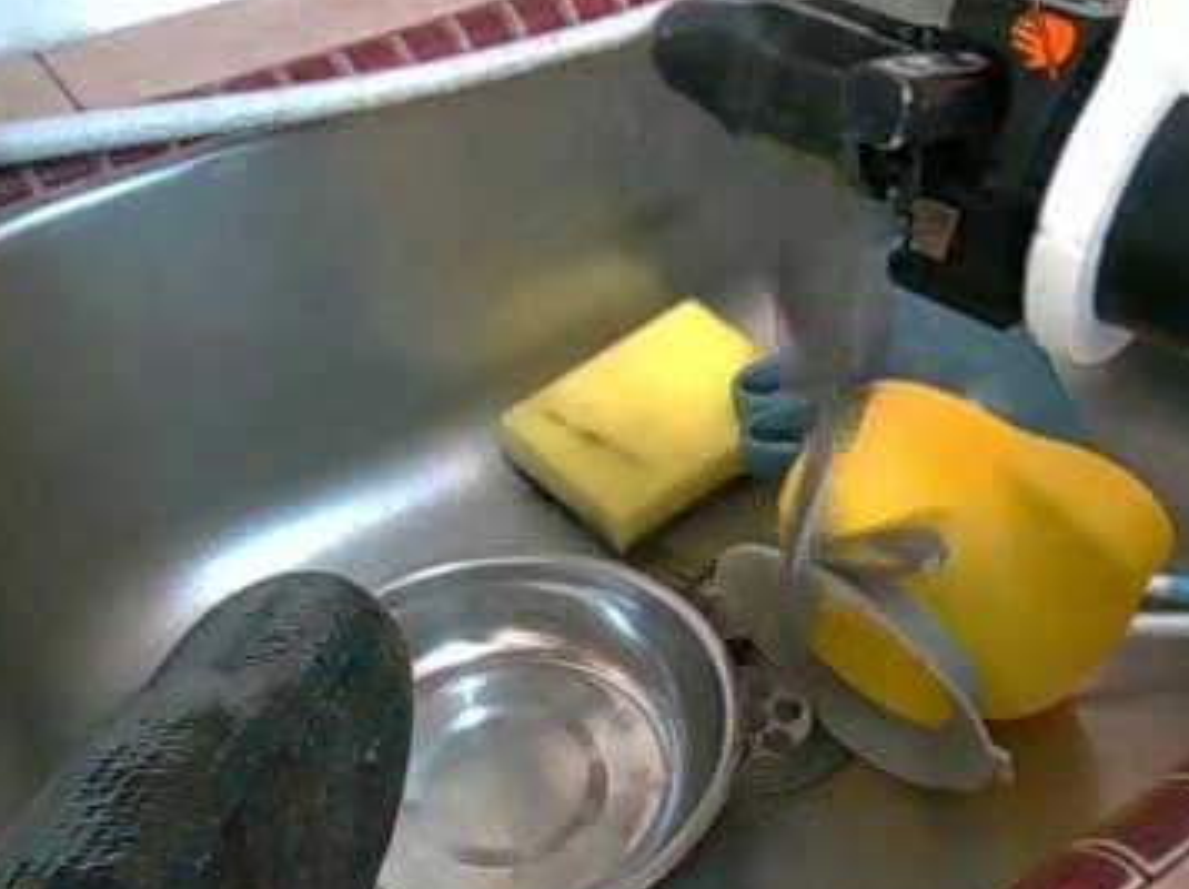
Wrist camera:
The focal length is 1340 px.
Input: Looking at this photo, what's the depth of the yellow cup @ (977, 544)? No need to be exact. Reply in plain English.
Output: Maybe 34 cm.
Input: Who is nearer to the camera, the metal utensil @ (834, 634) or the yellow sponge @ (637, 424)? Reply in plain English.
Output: Looks like the metal utensil.
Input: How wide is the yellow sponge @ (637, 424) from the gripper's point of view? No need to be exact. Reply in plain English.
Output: Best guess: 9 cm.
